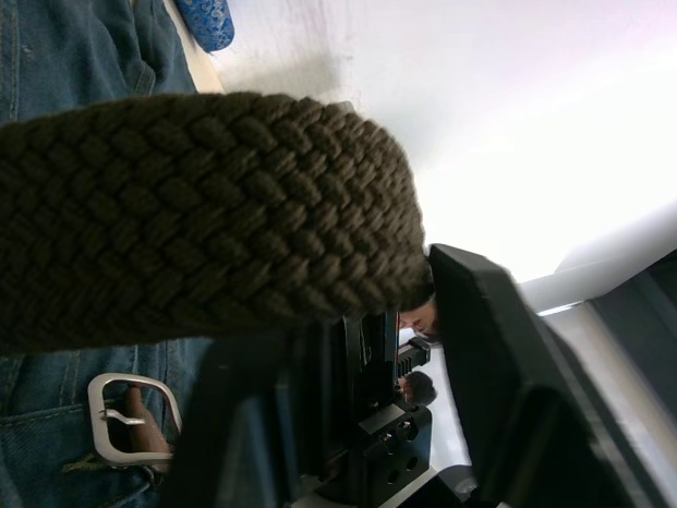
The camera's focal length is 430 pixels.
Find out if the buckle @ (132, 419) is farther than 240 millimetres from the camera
No.
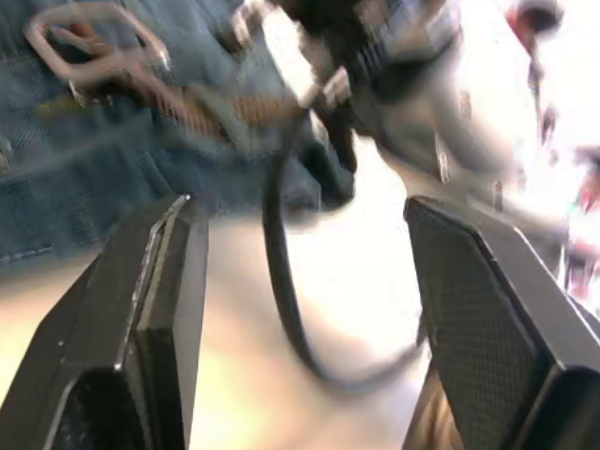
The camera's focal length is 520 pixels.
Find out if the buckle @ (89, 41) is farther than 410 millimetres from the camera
No.
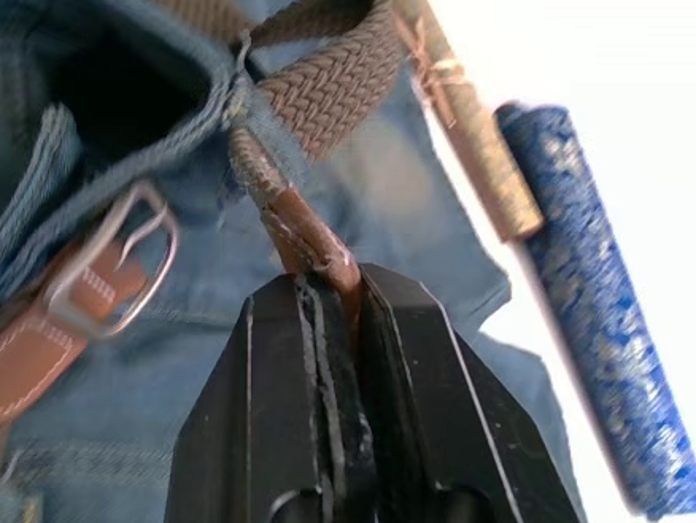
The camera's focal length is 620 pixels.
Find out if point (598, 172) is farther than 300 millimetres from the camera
Yes.
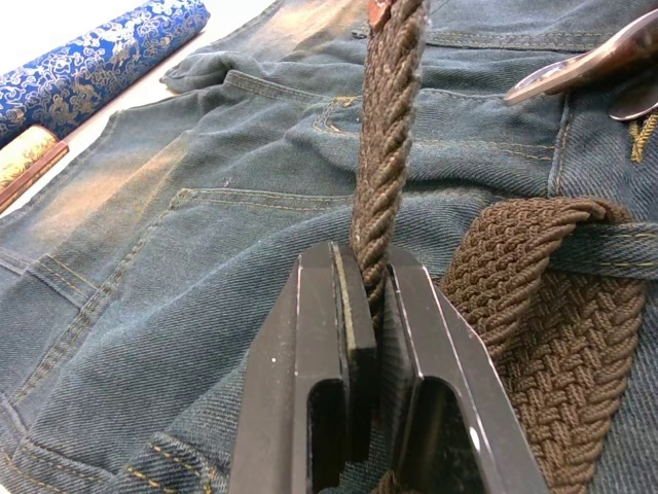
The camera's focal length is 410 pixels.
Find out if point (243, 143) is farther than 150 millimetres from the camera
Yes.
